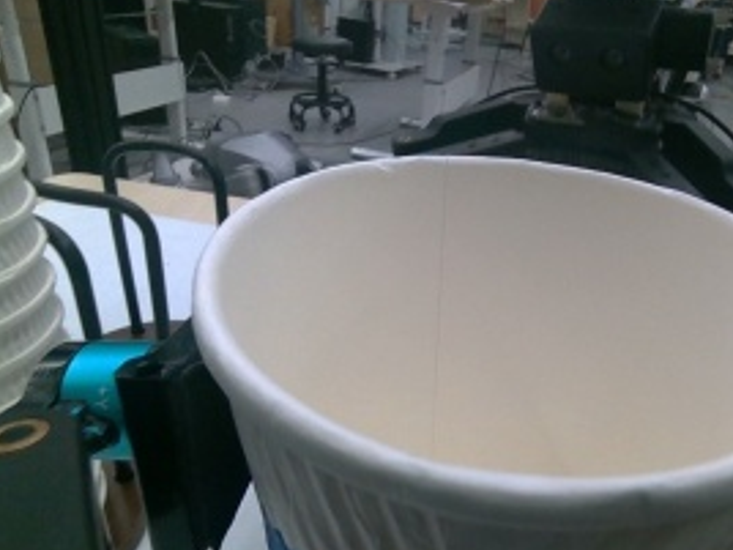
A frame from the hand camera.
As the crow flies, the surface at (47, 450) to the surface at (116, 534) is 0.22 m.
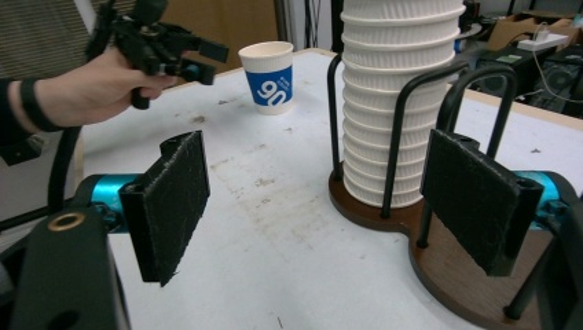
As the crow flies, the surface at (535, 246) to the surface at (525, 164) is 0.13 m.
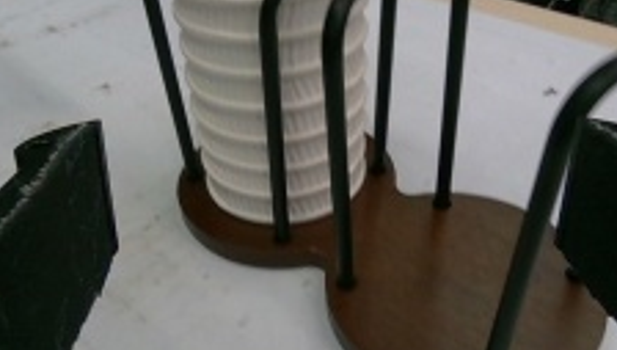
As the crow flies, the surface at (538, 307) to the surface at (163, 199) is 0.18 m.
